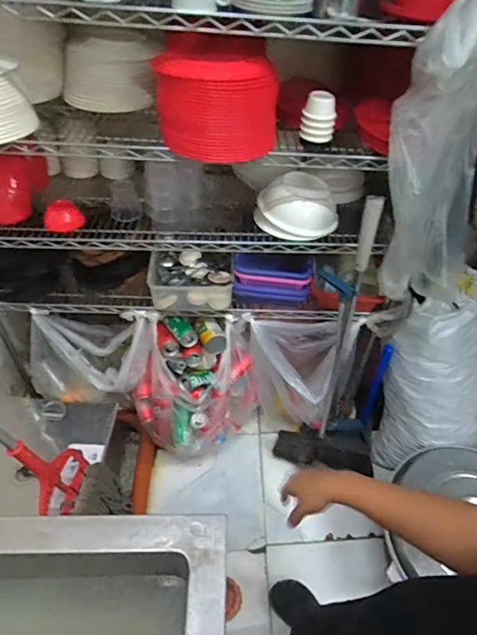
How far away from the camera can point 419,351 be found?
120.3cm

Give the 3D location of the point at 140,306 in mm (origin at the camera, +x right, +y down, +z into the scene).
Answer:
(-283, -32, 1246)

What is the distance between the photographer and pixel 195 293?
1.191 metres

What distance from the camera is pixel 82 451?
1198mm

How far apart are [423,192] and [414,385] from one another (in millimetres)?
632

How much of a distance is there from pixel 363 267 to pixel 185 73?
1.841 ft

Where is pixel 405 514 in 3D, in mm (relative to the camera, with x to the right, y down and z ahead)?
(190, 225, 483)

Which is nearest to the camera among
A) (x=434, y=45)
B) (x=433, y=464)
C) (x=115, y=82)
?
(x=434, y=45)

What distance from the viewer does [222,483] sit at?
1495 mm

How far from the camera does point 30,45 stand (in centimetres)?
99.6

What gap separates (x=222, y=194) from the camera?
4.393 feet

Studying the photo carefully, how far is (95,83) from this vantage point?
3.458 ft

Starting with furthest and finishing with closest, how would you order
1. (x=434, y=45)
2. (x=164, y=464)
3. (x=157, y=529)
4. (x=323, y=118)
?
(x=164, y=464) → (x=323, y=118) → (x=434, y=45) → (x=157, y=529)

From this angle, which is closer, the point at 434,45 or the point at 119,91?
the point at 434,45

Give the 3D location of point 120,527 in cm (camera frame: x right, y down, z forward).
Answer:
(-16.6, 29.7, 61.7)

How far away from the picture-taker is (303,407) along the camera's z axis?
4.672ft

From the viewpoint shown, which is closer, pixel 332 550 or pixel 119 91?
pixel 119 91

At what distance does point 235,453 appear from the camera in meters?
1.535

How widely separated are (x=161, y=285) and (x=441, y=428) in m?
0.947

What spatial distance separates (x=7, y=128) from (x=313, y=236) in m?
0.728

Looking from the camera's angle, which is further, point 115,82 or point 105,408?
point 105,408

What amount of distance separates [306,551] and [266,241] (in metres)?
0.955

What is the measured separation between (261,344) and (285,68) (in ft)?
2.681
